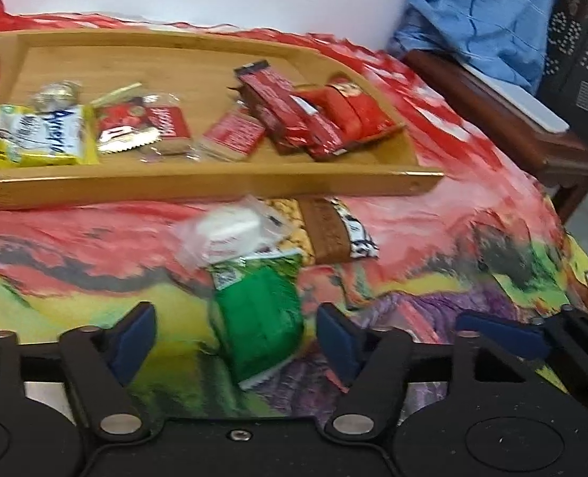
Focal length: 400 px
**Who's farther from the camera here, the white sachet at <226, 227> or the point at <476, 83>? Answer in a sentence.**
The point at <476, 83> is more distant.

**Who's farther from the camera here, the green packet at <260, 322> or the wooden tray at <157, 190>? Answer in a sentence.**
The wooden tray is more distant.

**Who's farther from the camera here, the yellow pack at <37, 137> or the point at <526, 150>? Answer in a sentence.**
The point at <526, 150> is more distant.

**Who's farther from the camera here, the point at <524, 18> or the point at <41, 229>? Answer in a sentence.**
The point at <524, 18> is more distant.

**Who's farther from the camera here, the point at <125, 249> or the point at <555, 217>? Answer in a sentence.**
The point at <555, 217> is more distant.

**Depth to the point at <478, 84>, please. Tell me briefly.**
Depth: 69.5 cm.

